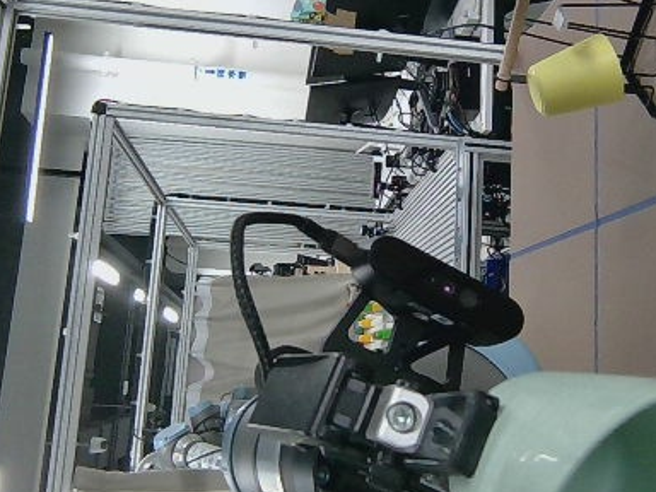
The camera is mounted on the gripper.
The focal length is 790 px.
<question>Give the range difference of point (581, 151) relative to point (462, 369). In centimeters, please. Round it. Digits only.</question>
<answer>70</answer>
